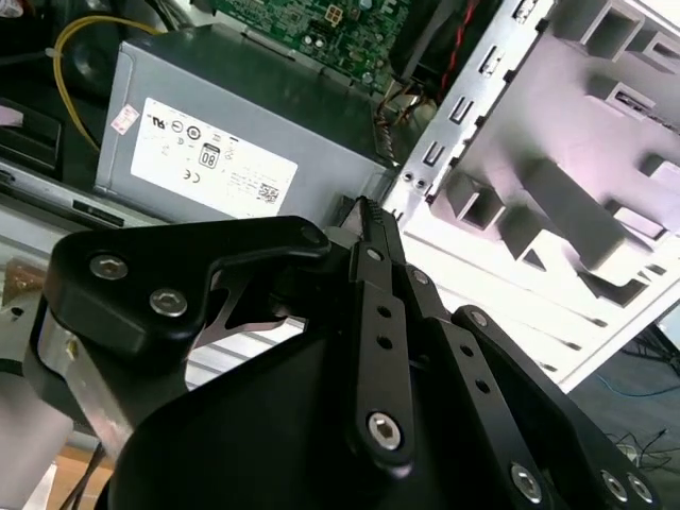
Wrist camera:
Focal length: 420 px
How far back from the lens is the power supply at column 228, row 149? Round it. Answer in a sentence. The picture puts the power supply at column 228, row 149 at a depth of 0.21 meters.
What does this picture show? A black robotic hand is reaching toward a grey metal power supply inside an opened computer case.
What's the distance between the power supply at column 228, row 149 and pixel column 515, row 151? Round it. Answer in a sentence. The distance separating the power supply at column 228, row 149 and pixel column 515, row 151 is roughly 0.25 meters.
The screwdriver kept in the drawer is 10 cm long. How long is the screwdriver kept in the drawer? 10 cm
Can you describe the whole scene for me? A black mechanical hand with silver screws fills the lower part of the view, in front of an open computer case. A grey power supply with a white label sits inside, with a green circuit board and some wires near it. To the right is a pale panel with raised plastic shapes, and loose cables lie on the floor beyond it.
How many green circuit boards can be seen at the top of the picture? One
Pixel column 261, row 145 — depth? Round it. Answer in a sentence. Pixel column 261, row 145 has a depth from the camera of 0.21 meters.
